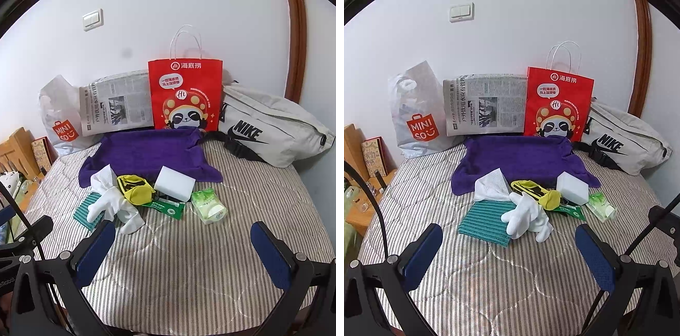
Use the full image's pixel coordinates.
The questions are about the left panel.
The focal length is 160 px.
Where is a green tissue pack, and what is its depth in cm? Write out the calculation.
Position in the image: (208, 205)
Edge pixels: (197, 213), (218, 198)
Span in the image = sqrt((218 - 197)**2 + (213 - 198)**2) = 26 px
Physical span ~ 5.5 cm
Depth = focal length * physical span / span in the image = 160 * 5.5 / 26 = 33.8 cm
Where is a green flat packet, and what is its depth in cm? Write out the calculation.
Position in the image: (167, 207)
Edge pixels: (152, 200), (182, 212)
Span in the image = sqrt((182 - 152)**2 + (212 - 200)**2) = 32 px
Physical span ~ 7.0 cm
Depth = focal length * physical span / span in the image = 160 * 7.0 / 32 = 35.0 cm
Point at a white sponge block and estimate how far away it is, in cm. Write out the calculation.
Position in the image: (175, 183)
Edge pixels: (157, 177), (192, 192)
Span in the image = sqrt((192 - 157)**2 + (192 - 177)**2) = 38 px
Physical span ~ 8.1 cm
Depth = focal length * physical span / span in the image = 160 * 8.1 / 38 = 34.1 cm
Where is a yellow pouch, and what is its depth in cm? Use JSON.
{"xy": [136, 190], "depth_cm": 31.1}
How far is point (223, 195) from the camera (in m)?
0.370
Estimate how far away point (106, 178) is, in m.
0.373
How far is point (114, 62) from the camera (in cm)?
44.4
